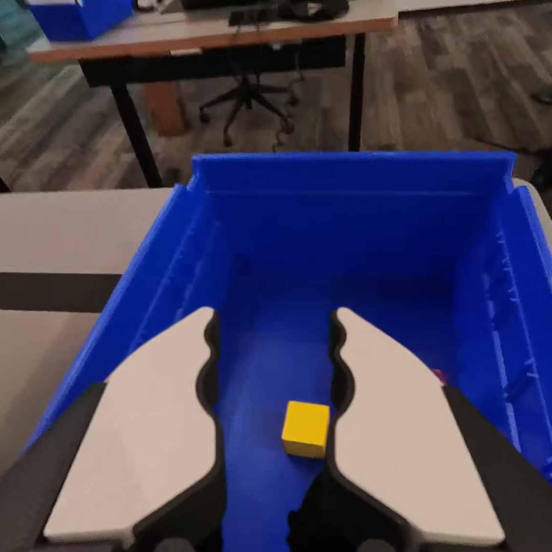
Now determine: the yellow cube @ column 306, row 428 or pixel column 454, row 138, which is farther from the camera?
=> pixel column 454, row 138
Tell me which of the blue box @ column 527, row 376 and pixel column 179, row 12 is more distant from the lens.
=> pixel column 179, row 12
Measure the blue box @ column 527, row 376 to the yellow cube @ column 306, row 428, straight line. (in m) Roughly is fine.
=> about 0.1m
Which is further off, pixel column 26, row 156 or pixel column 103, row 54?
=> pixel column 26, row 156
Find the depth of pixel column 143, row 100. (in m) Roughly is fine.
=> about 3.3m
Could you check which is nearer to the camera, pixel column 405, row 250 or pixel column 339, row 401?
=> pixel column 339, row 401
